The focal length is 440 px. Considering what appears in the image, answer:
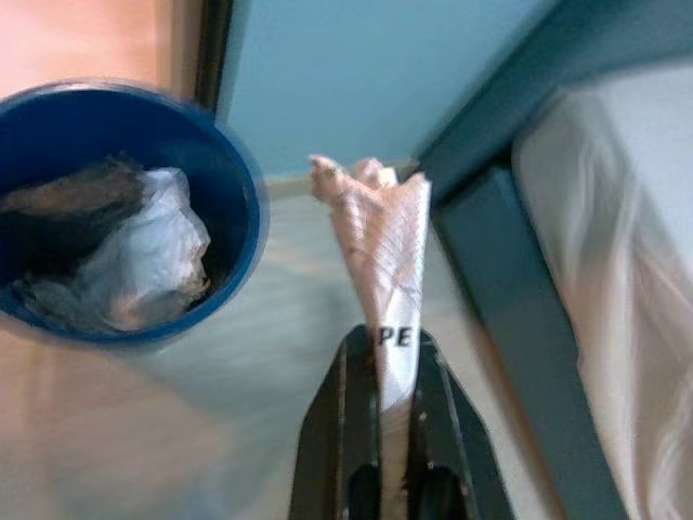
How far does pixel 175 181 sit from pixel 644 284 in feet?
2.001

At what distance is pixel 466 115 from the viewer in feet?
2.481

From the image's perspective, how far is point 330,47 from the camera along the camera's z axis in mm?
567

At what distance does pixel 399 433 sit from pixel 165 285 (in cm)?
50.0

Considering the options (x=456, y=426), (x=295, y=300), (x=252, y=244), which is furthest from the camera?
(x=295, y=300)

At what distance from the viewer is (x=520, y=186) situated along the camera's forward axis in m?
0.725

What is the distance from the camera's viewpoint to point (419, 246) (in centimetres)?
8.9

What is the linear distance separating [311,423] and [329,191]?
4.8 centimetres

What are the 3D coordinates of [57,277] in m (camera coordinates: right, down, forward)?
(-0.362, 0.018, 0.553)

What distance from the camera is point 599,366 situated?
2.008 ft

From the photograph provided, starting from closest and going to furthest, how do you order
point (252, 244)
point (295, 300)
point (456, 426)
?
point (456, 426) < point (252, 244) < point (295, 300)

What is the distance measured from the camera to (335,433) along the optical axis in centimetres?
6.8

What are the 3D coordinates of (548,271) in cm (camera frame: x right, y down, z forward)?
(31.5, 1.3, 69.8)

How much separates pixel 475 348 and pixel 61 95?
76.7cm

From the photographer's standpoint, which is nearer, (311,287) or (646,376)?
(646,376)

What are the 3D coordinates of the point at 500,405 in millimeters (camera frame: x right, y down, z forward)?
(289, 271, 842)

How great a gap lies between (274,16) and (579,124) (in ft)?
1.395

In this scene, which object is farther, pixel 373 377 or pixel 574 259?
pixel 574 259

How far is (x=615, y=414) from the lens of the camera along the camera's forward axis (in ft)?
1.994

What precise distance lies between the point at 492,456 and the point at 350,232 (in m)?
0.048

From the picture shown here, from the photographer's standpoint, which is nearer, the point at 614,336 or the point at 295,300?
the point at 614,336

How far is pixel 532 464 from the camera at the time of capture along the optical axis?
81.4 centimetres

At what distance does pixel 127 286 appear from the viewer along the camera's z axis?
20.57 inches
